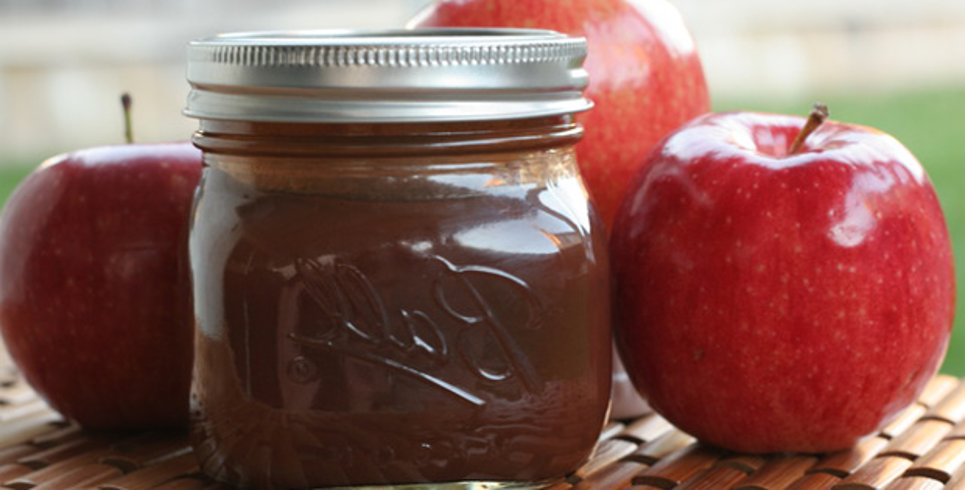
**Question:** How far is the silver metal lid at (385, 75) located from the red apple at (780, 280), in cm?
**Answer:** About 11.0 cm

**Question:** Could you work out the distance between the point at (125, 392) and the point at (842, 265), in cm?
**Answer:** About 18.8 cm

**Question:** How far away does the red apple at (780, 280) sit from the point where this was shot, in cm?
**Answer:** About 51.0 cm

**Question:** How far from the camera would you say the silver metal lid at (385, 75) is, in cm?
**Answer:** About 47.1 cm

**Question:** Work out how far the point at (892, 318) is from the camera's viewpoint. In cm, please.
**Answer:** About 51.5 cm

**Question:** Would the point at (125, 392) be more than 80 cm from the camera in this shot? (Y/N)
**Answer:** N

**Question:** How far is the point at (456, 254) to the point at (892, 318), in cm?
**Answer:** About 11.3 cm

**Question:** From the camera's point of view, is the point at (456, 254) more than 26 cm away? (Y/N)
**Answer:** Y

